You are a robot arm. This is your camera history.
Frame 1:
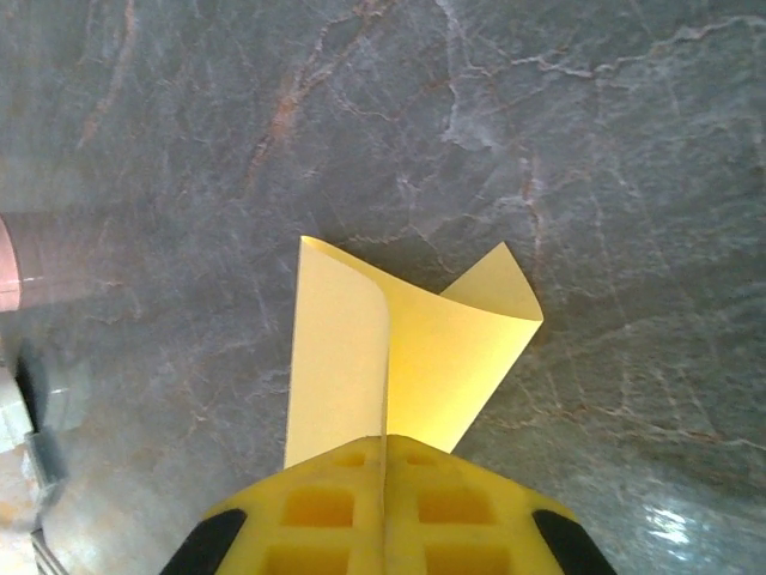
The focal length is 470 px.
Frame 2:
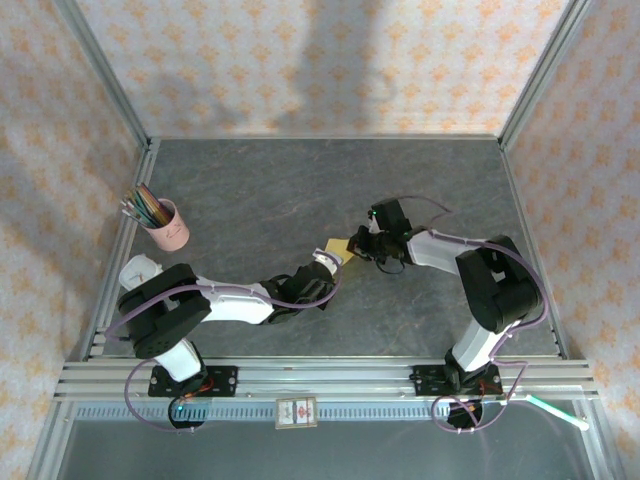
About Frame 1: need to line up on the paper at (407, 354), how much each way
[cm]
right: 0.5 / up: 0.1
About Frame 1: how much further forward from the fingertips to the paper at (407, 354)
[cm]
3.5
